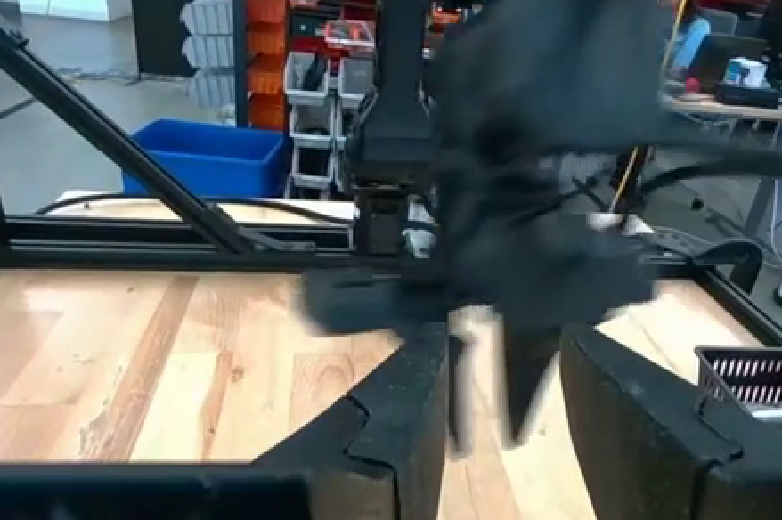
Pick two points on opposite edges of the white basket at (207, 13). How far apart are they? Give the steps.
Real size ≈ 21.1 cm
Edges: (180, 15), (232, 15)
Size in the image = 232 − 180 = 52 px
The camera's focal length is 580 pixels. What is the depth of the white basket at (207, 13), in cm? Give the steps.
Depth = focal length × real size / size in the image = 580 × 21.1 / 52 = 235.3 cm
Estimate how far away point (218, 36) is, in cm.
232.5
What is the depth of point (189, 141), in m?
2.254
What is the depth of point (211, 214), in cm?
53.4
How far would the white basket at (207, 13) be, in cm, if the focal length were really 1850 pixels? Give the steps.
Depth = focal length × real size / size in the image = 1850 × 21.1 / 52 = 750.7 cm
